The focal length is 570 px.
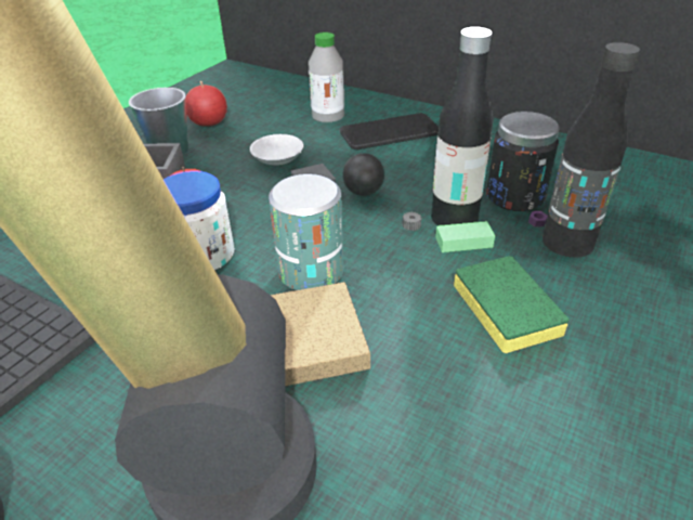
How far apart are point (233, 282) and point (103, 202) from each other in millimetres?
149

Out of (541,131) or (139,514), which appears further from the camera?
(541,131)

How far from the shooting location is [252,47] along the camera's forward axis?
1.154 m

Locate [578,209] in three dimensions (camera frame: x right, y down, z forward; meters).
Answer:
(0.254, -0.055, 0.621)

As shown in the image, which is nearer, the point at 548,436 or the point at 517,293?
the point at 548,436

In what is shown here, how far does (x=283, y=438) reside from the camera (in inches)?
13.81

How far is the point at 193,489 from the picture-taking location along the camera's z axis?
0.372 metres

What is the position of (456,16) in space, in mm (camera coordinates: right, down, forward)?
(175, -386, 901)

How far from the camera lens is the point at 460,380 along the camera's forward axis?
0.526 meters

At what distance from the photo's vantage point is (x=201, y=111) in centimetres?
90.6

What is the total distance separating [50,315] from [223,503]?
30.3cm

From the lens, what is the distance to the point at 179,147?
78.8 cm

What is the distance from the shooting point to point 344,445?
1.563ft

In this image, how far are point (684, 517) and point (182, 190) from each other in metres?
0.539

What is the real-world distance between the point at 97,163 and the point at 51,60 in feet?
0.148

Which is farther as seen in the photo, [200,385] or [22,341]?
[22,341]

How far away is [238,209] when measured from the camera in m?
0.754
